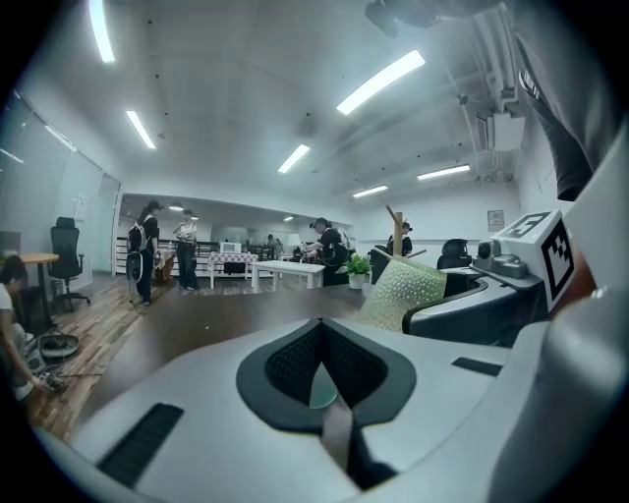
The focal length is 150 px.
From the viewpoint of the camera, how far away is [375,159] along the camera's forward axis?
3417 millimetres

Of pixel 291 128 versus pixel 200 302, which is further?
pixel 291 128

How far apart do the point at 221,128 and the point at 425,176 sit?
4.847m

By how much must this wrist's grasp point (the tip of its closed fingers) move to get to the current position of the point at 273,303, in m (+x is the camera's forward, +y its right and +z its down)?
(0.473, -0.186, 0.176)

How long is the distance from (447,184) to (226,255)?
621.6 cm

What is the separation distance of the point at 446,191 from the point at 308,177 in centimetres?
437.5

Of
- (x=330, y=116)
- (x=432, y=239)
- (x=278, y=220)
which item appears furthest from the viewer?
(x=278, y=220)

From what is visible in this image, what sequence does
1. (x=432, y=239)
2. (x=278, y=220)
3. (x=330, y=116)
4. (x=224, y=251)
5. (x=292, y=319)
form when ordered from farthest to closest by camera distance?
(x=278, y=220)
(x=432, y=239)
(x=224, y=251)
(x=330, y=116)
(x=292, y=319)

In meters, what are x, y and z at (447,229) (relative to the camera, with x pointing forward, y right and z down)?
(3.468, 3.801, -0.539)

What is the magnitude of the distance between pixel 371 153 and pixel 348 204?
290.0 cm

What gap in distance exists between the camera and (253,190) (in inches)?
157.81

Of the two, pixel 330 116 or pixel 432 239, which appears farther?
pixel 432 239

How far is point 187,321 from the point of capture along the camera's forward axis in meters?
0.317

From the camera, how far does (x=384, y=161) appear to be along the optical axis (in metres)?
3.421

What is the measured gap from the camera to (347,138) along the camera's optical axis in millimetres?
2722

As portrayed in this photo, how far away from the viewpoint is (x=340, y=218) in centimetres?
592.1

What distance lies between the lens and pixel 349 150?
3.089 meters

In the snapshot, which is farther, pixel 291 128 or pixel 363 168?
pixel 363 168

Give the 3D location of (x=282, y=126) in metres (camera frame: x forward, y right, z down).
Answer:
(2.680, -0.745, -2.679)

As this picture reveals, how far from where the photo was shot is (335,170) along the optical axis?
4134 millimetres

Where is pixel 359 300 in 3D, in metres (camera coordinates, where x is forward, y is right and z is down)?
(0.696, 0.211, 0.259)

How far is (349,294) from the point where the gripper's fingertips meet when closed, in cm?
73.4

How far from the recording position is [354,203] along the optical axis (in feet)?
20.233

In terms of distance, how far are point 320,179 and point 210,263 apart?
4023 millimetres

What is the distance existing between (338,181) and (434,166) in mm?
2936

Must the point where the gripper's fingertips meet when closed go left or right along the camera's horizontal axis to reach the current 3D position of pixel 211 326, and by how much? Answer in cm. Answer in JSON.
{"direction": "left", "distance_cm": 29.6}

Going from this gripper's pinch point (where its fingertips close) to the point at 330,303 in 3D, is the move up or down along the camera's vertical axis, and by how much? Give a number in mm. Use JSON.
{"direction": "down", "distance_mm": 197}
